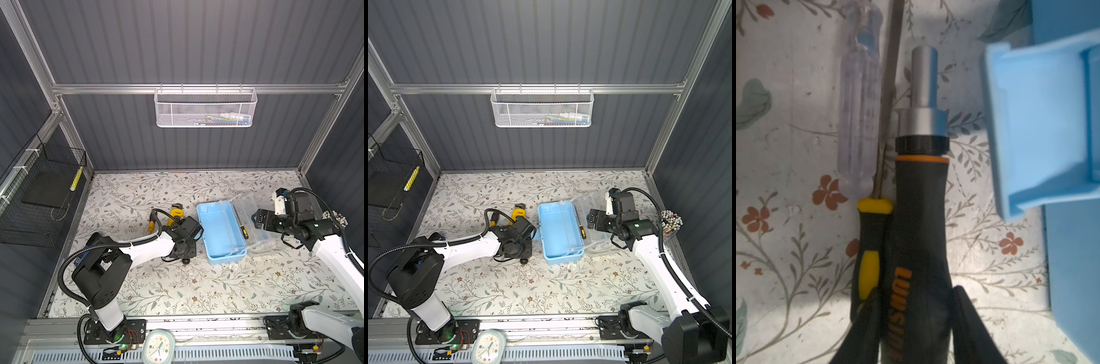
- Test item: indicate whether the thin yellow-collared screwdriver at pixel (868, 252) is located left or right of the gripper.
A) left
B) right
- A)
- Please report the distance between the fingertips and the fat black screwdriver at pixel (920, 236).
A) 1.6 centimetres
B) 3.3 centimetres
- B)
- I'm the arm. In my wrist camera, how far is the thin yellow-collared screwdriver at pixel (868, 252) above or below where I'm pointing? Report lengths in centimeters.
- up 1.8 centimetres
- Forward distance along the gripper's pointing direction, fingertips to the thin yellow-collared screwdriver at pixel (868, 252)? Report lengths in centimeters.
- 1.1 centimetres
